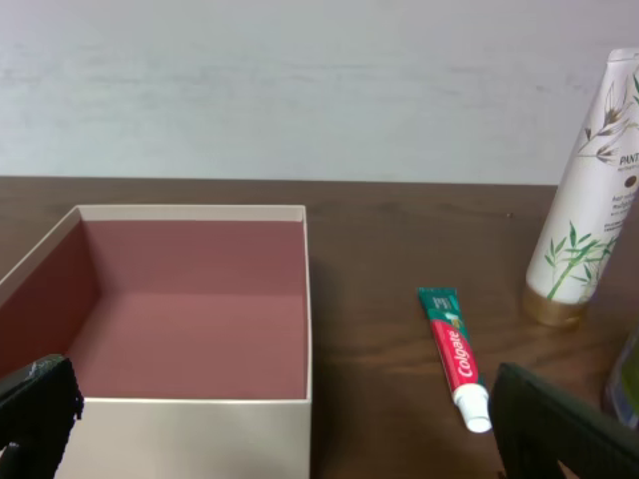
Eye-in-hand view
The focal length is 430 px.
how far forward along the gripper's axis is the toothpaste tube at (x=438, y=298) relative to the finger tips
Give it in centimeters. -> 24.5
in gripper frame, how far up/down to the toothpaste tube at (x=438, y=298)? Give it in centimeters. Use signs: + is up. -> -13.1
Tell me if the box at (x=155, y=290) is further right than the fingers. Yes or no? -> no
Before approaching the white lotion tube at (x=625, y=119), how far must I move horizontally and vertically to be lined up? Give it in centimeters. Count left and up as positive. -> (-21.8, +2.7)
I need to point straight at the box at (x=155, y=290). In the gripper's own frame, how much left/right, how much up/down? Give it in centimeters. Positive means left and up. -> (+11.4, -13.8)
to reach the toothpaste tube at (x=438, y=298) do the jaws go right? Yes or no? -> yes
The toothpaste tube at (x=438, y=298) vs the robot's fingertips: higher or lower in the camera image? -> higher
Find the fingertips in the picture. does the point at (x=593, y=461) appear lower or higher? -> lower
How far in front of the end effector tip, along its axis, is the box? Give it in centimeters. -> 26.8
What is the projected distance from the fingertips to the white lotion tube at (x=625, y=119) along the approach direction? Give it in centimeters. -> 20.6
